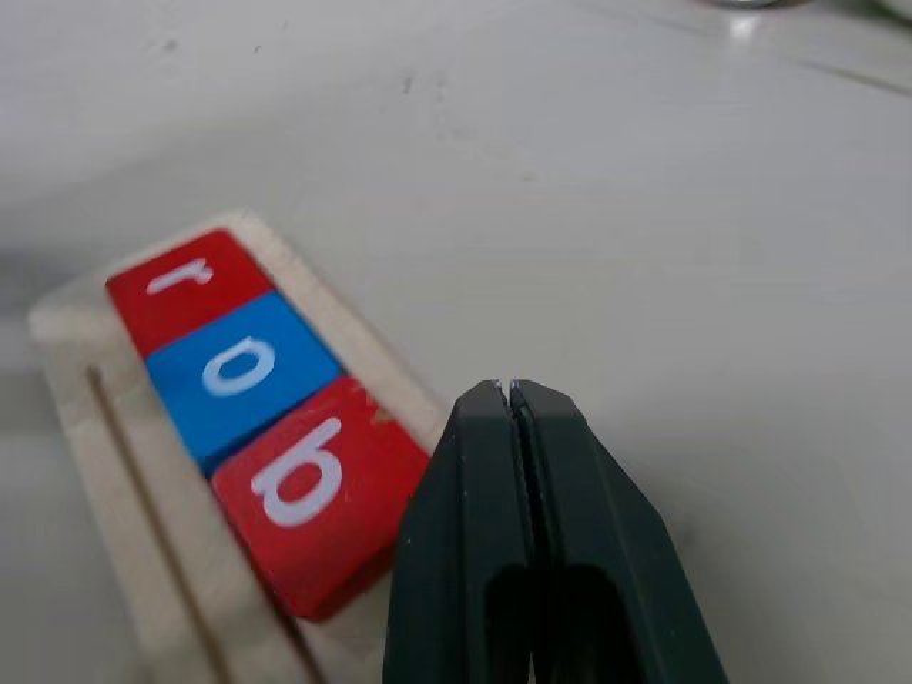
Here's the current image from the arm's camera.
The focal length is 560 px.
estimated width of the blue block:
0.031 m.
